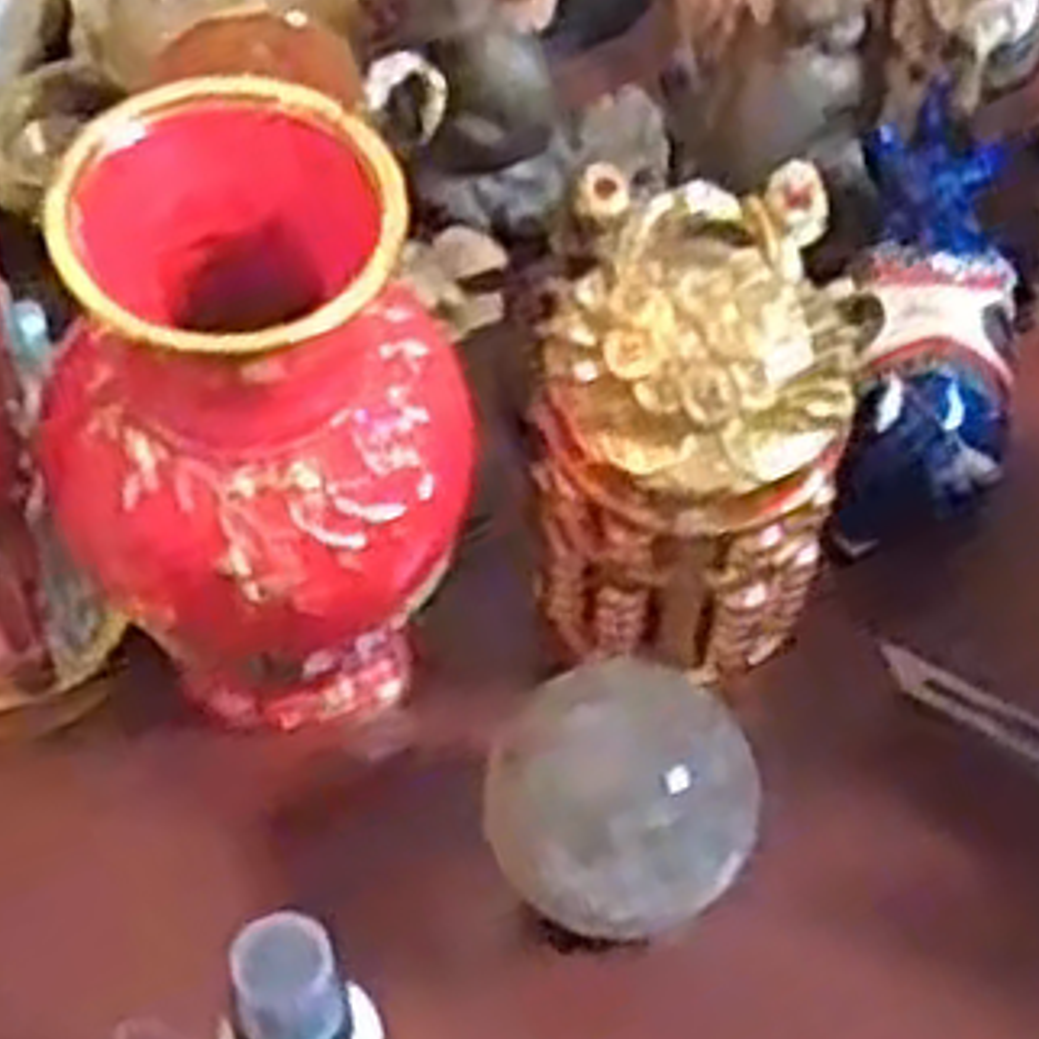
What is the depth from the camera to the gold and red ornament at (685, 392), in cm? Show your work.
Edge pixels: (793, 161), (668, 665)
Actual size parallel to the image plane ≈ 11.3 cm
Size in pixels = √((793 - 668)² + (665 - 161)²) = 519 px
Focal length ≈ 2130 px
Depth = focal length × actual size / size in pixels = 2130 × 11.3 / 519 = 46.4 cm
